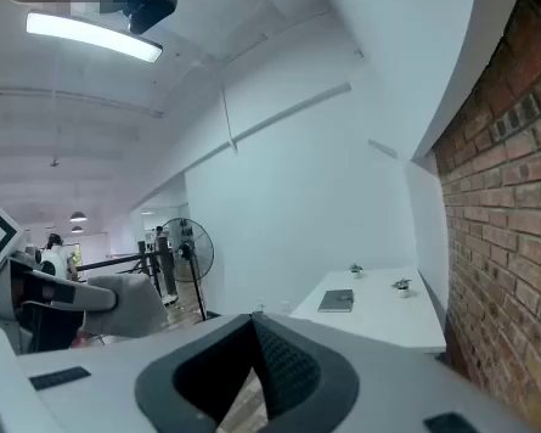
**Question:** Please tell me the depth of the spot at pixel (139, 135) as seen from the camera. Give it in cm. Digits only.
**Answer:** 328.0

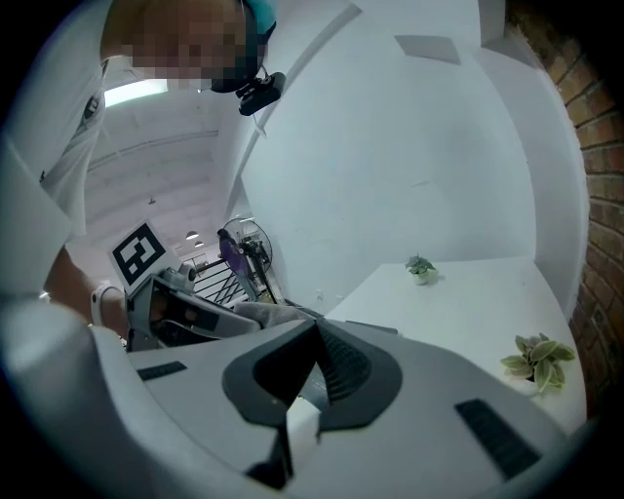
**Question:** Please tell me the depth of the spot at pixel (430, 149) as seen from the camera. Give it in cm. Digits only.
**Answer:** 42.7

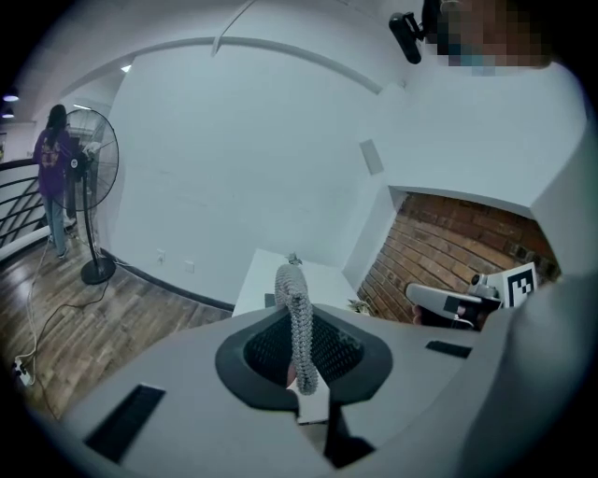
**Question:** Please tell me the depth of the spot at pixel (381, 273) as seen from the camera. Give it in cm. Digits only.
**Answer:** 83.0

